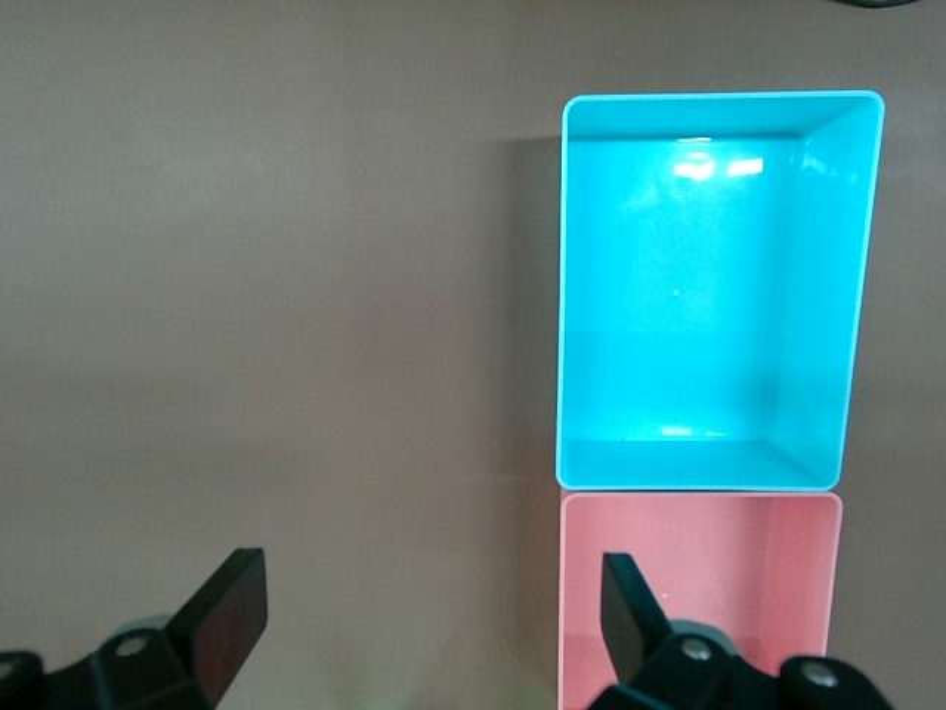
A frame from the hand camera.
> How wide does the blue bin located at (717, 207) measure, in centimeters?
approximately 25 centimeters
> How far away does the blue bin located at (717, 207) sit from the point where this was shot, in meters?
approximately 0.54 meters
